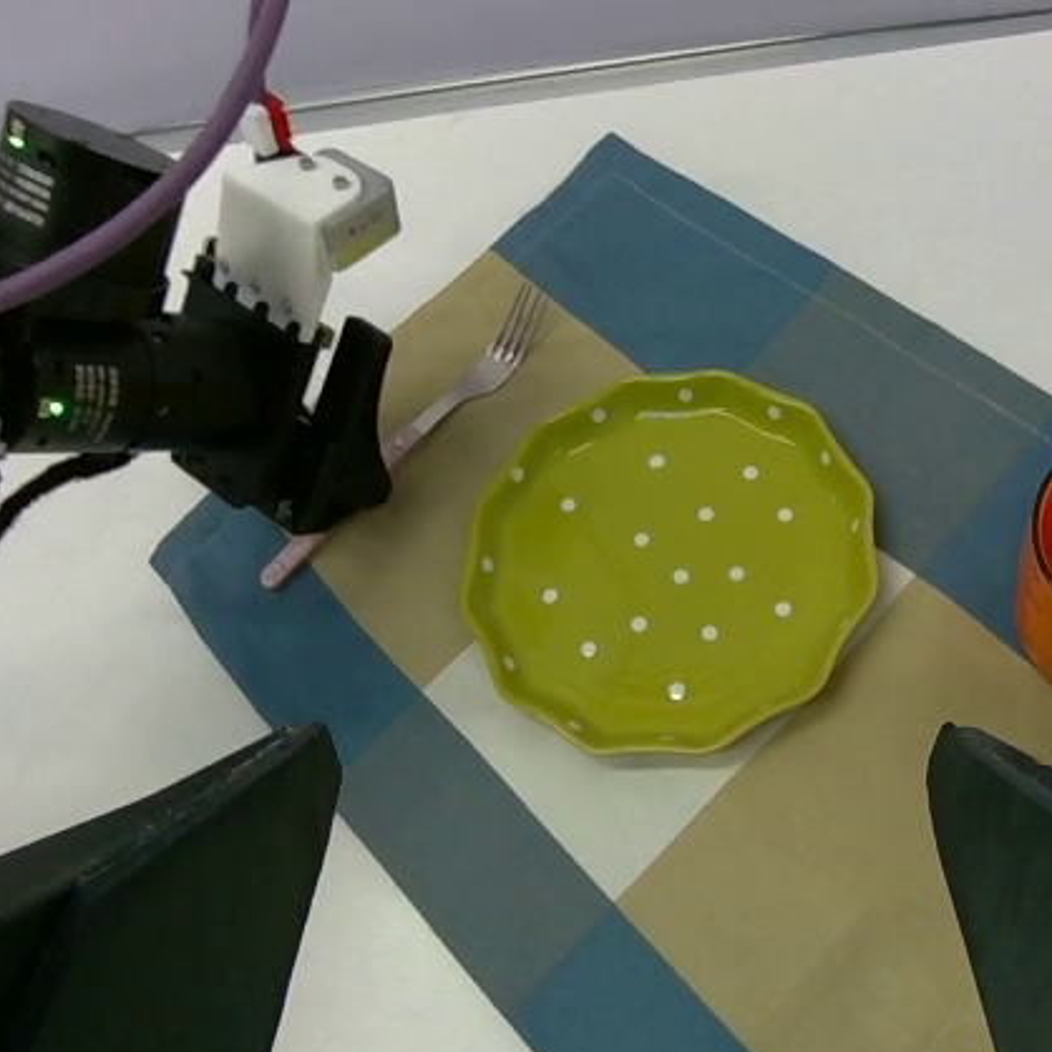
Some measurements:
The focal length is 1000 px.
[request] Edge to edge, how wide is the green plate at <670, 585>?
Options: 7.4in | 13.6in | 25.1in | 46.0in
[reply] 7.4in
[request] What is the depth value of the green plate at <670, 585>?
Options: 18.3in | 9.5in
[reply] 18.3in
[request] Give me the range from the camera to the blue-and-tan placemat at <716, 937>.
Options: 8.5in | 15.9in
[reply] 15.9in
